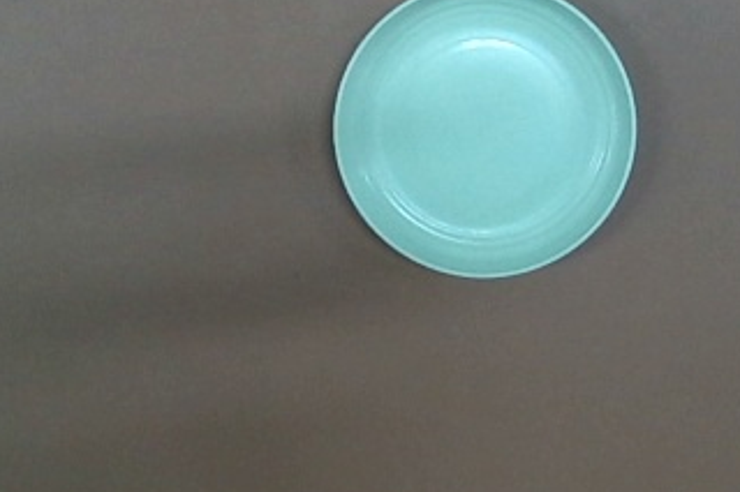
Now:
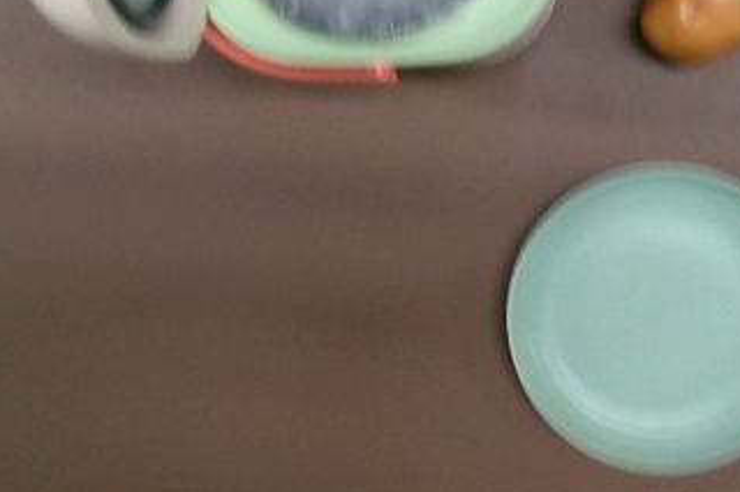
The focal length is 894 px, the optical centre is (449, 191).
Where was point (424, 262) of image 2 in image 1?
[249, 127]
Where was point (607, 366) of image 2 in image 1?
[445, 189]
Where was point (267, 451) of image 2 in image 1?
[142, 343]
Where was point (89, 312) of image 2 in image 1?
out of view
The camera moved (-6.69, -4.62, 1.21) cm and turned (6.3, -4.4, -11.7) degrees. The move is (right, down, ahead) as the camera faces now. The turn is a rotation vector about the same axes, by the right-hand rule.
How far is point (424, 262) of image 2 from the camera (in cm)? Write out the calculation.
Same point in image 1: (249, 127)
Lens distortion: small
With the camera's turn undone = (249, 127) rotated by (-6.3, 4.4, 11.7) degrees = (327, 193)
Disparity in x = 327 − 424 = -97 px
Pixels from centre = 327 − 449 = -122 px
Depth = (focal length × move right − pixels from centre × move ahead) / disparity = (894 × (-6.69) − (-122) × 1.21) / (-97) = (-5980.86 − (-147.62)) / (-97) = -5833.24 / (-97) = 60.1 cm
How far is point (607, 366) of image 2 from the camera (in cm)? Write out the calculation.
Same point in image 1: (445, 189)
Lens distortion: small
With the camera's turn undone = (445, 189) rotated by (-6.3, 4.4, 11.7) degrees = (504, 293)
Disparity in x = 504 − 607 = -103 px
Pixels from centre = 504 − 449 = 55 px
Depth = (focal length × move right − pixels from centre × move ahead) / disparity = (894 × (-6.69) − 55 × 1.21) / (-103) = (-5980.86 − 66.55) / (-103) = -6047.41 / (-103) = 58.7 cm
